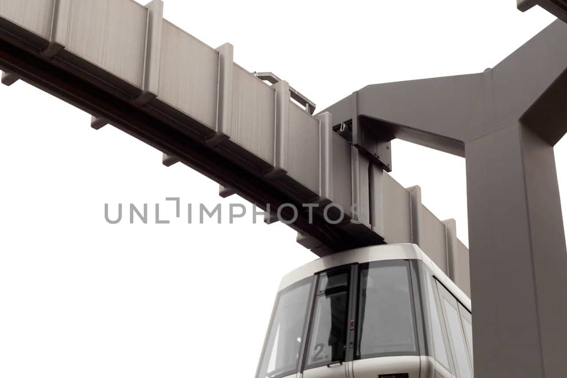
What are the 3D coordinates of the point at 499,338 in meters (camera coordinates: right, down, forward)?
(2.32, 1.61, 10.90)

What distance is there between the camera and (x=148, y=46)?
40.7ft

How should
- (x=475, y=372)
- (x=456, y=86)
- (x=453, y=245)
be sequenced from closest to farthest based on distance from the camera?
(x=475, y=372)
(x=456, y=86)
(x=453, y=245)

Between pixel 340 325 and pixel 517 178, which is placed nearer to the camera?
pixel 517 178

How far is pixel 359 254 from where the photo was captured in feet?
47.6

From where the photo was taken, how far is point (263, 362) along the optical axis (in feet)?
47.6

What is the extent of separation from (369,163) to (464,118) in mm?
2417

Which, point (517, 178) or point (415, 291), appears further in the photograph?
point (415, 291)

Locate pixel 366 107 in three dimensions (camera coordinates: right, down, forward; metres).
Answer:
(1.21, -1.18, 14.70)

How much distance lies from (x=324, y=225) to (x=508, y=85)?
3552 millimetres

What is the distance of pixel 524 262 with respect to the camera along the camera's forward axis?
10.9 m

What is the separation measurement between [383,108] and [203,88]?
2.87m

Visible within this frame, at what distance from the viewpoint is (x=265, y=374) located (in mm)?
14326

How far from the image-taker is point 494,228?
1139cm

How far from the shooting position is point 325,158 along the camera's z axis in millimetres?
14240

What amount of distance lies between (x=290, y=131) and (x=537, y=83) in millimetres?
3640

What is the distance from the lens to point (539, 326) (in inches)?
417

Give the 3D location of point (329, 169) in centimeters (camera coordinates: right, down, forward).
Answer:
(65, -28, 1420)

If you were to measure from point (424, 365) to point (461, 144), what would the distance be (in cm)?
289

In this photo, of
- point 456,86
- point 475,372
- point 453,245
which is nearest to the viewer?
point 475,372

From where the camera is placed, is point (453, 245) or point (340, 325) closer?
point (340, 325)

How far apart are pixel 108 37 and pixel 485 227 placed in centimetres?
498

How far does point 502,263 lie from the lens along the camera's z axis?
11190 mm
